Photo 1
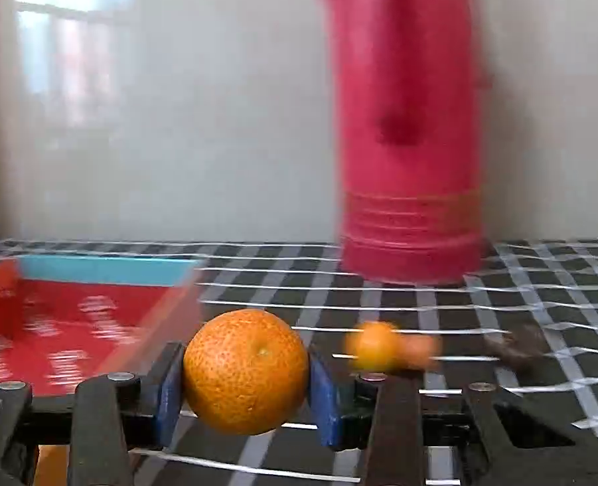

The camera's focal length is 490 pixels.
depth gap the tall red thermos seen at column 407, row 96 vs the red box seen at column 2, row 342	58 millimetres
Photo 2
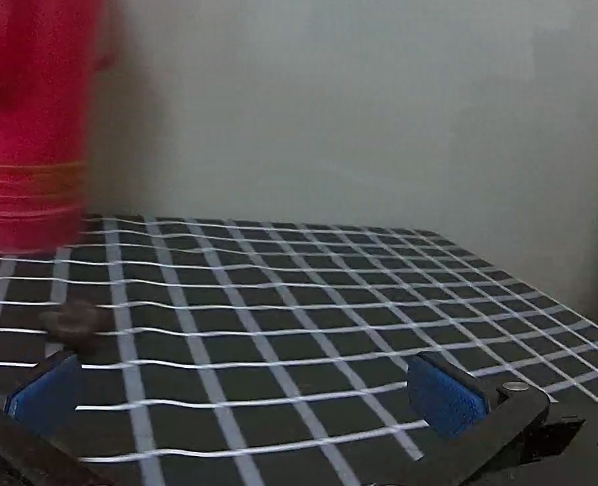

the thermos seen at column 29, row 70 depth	341 millimetres
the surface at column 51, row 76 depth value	359 millimetres
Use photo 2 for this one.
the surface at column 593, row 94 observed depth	850 millimetres
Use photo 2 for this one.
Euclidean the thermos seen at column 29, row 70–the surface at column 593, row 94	978 millimetres
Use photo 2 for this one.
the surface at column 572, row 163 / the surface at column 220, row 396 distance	879 millimetres
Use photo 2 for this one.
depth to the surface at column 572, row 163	874 millimetres
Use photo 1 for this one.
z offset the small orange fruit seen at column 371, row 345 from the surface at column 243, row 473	72 millimetres
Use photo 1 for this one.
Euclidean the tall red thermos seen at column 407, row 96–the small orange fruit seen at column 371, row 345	213 millimetres
